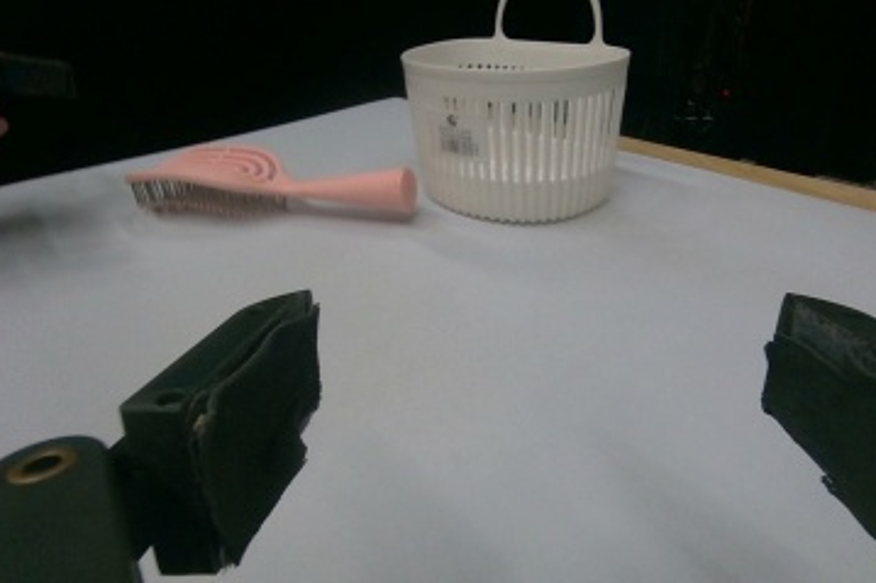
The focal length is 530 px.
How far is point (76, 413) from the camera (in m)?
0.227
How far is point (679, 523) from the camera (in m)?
0.173
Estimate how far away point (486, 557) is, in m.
0.166
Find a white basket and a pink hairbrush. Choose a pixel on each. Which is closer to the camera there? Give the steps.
White basket: pixel (516, 101), depth ≈ 31.3 cm
Pink hairbrush: pixel (230, 181), depth ≈ 37.7 cm
Comparison: 31.3 < 37.7
Closer to the camera: white basket
